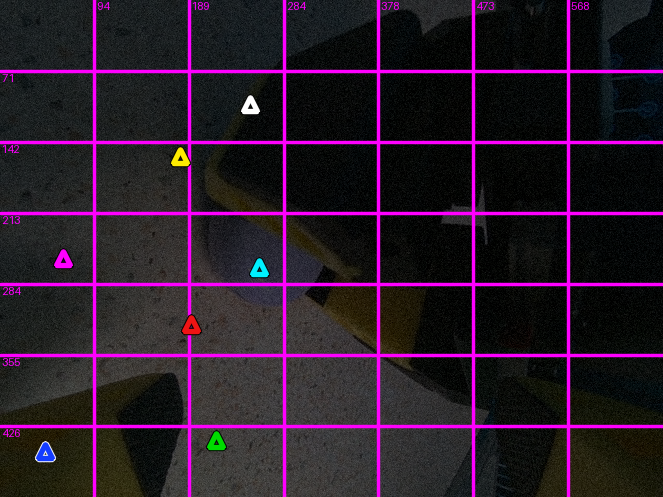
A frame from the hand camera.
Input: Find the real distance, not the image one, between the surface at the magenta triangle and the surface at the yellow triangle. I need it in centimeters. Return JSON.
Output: {"result_cm": 4.3}
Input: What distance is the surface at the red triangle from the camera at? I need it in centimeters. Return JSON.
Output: {"result_cm": 13.1}
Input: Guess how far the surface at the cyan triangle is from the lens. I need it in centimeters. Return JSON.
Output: {"result_cm": 12.8}
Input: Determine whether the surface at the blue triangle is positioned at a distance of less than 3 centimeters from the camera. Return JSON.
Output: {"result": false}
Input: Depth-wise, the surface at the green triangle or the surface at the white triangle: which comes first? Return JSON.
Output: {"result": "surface at the white triangle"}
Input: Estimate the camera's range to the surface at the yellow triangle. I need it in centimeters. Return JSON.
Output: {"result_cm": 12.1}
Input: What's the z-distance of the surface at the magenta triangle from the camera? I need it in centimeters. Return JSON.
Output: {"result_cm": 9.8}
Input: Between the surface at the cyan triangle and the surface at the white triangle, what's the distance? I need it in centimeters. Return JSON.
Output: {"result_cm": 5.1}
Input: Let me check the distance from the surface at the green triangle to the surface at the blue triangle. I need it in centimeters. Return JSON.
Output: {"result_cm": 9.2}
